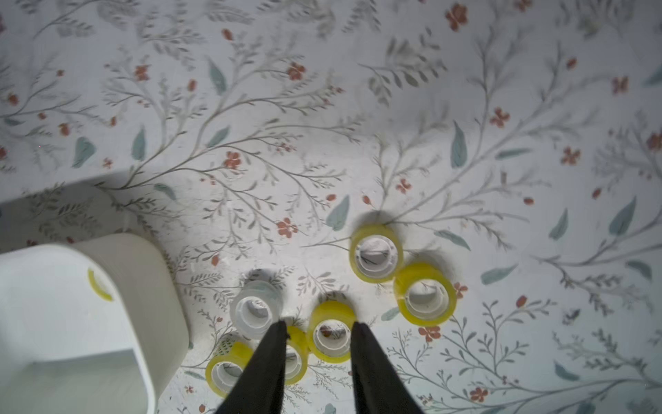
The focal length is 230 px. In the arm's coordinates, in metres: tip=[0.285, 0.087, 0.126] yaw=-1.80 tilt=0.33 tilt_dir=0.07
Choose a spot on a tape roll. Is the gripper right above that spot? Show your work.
Tape roll: at (424, 291)
Spot straight below the gripper: (336, 240)
Gap right in the image ≈ 0.083 m
Gap up in the image ≈ -0.044 m
Image right, in the arm's axes = (cos(yaw), sin(yaw)) = (cos(-1.80), sin(-1.80)) = (-0.227, -0.974)
Image up, in the arm's axes = (-sin(yaw), cos(yaw)) = (0.974, -0.227)
Move = gap right × image right + gap up × image up = 0.083 × (-0.227, -0.974) + (-0.044) × (0.974, -0.227) = (-0.062, -0.071) m
New position = tip + move = (0.285, 0.087) + (-0.062, -0.071) = (0.223, 0.016) m
Length of the move = √((-0.062)² + (-0.071)²) = 0.094 m
Lined up (within 0.02 m)? 0.094 ≥ 0.02, so no
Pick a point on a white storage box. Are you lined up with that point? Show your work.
White storage box: at (93, 354)
Spot straight below the gripper: (336, 240)
Gap right in the image ≈ -0.274 m
Gap up in the image ≈ -0.137 m
Image right, in the arm's axes = (cos(yaw), sin(yaw)) = (cos(-1.80), sin(-1.80)) = (-0.227, -0.974)
Image up, in the arm's axes = (-sin(yaw), cos(yaw)) = (0.974, -0.227)
Move = gap right × image right + gap up × image up = -0.274 × (-0.227, -0.974) + (-0.137) × (0.974, -0.227) = (-0.071, 0.298) m
New position = tip + move = (0.285, 0.087) + (-0.071, 0.298) = (0.214, 0.385) m
Length of the move = √((-0.071)² + 0.298²) = 0.306 m
Lined up (within 0.02 m)? 0.306 ≥ 0.02, so no
